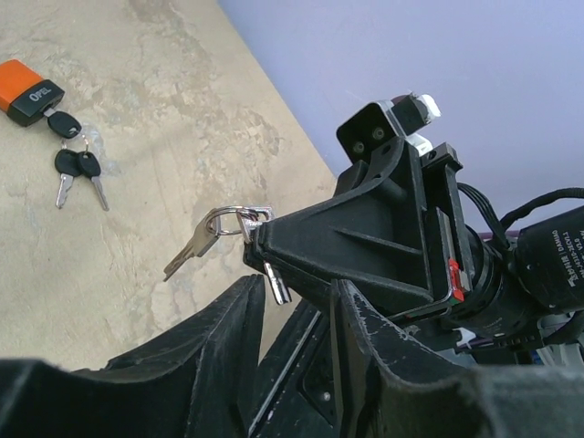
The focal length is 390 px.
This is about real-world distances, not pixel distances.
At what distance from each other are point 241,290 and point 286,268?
1.21 inches

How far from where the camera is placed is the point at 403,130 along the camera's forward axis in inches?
10.29

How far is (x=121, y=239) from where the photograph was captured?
358 mm

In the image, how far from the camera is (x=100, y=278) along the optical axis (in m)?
0.332

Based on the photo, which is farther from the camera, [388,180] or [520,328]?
[520,328]

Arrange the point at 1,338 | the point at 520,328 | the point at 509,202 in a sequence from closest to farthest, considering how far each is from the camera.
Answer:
the point at 520,328, the point at 1,338, the point at 509,202

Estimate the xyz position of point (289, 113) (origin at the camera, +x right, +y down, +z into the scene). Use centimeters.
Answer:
(-0.3, -17.4, 65.3)

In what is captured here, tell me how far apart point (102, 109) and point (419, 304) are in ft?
1.190

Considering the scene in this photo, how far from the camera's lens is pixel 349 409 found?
8.9cm

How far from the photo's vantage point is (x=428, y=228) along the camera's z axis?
0.188m

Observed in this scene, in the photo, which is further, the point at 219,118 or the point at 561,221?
the point at 219,118

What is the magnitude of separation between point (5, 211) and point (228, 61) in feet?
1.249

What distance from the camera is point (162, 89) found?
0.465 metres

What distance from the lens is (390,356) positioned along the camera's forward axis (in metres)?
0.076

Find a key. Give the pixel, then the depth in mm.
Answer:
(278, 286), 148 mm

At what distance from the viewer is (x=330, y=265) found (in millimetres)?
156

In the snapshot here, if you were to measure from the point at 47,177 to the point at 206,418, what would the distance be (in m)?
0.324

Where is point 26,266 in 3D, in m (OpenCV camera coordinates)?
(-0.194, 0.035, 0.297)
